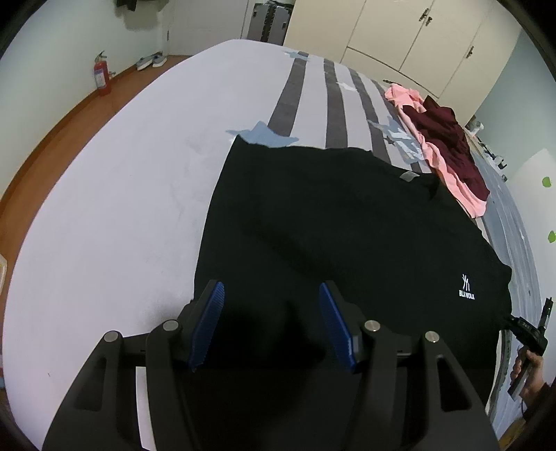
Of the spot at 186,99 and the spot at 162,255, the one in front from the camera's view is the spot at 162,255.
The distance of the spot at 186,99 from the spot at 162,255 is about 32 cm.
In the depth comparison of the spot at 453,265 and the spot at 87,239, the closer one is the spot at 87,239.
